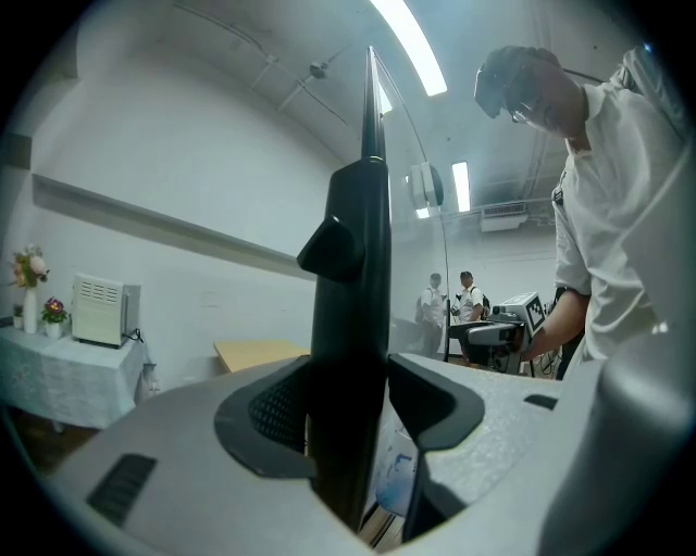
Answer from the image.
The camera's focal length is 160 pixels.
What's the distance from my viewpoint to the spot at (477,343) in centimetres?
21.2
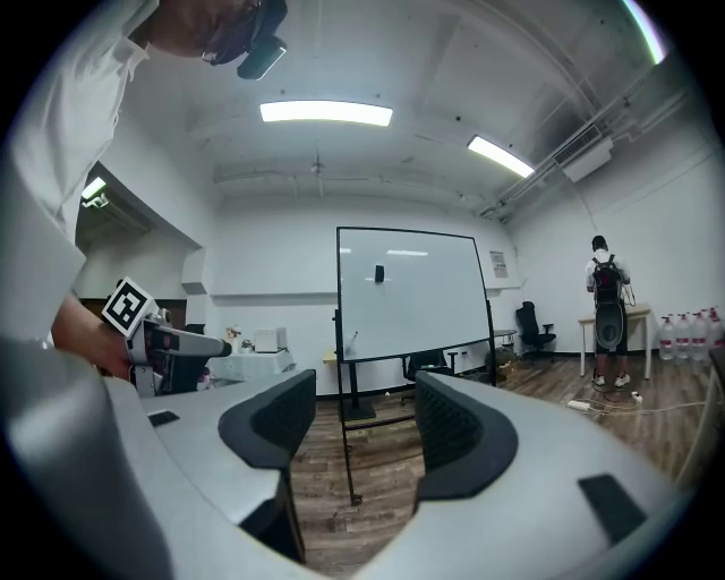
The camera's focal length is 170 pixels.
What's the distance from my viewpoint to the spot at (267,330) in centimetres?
171.9
